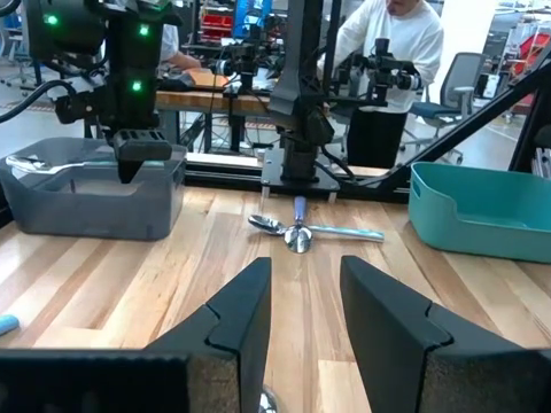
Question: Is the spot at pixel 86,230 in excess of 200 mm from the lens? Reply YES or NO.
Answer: YES.

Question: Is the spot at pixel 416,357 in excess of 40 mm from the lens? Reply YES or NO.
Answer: YES.

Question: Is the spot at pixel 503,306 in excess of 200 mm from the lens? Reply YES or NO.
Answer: YES.

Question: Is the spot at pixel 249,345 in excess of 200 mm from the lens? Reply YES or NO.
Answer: NO.

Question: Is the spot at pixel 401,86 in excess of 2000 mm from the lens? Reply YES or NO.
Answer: NO.

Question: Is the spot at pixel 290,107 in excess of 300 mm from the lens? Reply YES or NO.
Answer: YES.

